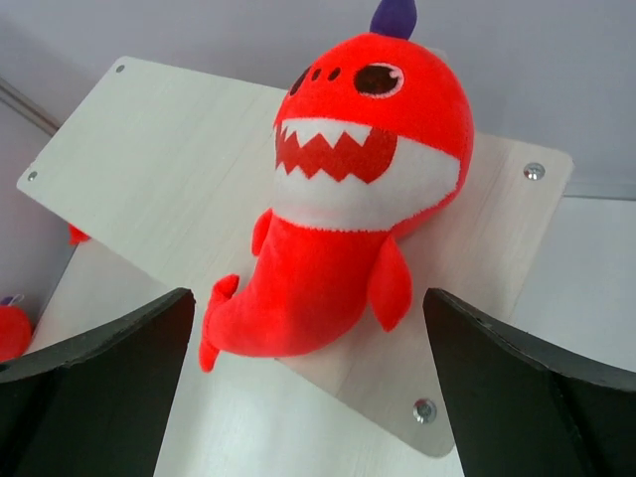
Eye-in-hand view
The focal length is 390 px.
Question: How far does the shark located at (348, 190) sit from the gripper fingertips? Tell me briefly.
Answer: It measures 5.9 centimetres.

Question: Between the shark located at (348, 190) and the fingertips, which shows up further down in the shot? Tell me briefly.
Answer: The fingertips are further down in the shot.

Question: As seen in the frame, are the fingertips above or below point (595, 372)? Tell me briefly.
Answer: The fingertips appear above point (595, 372) in the frame.

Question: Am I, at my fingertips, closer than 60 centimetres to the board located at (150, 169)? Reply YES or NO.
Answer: YES

